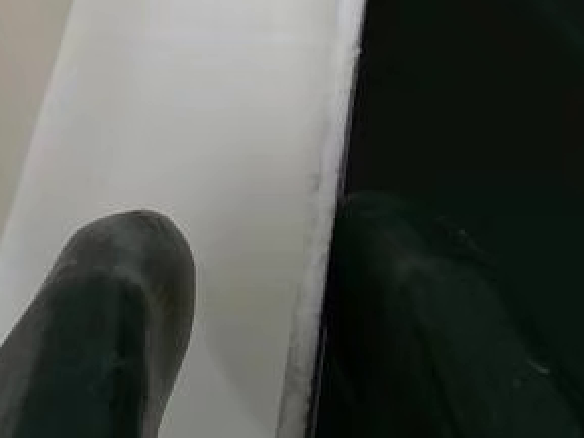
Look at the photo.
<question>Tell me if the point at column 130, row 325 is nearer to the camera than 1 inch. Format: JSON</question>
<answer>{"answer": false}</answer>
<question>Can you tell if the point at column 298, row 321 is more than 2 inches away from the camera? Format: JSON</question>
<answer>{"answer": true}</answer>
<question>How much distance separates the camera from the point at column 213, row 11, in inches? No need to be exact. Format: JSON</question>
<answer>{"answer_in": 7}</answer>
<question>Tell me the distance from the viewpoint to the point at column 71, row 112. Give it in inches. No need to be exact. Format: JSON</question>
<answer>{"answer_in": 6}</answer>
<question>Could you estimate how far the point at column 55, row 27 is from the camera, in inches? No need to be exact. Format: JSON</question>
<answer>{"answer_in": 7}</answer>
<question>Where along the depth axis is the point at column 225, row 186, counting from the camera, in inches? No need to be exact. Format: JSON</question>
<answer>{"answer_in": 6}</answer>
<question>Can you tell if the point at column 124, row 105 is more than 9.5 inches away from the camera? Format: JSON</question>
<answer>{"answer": false}</answer>
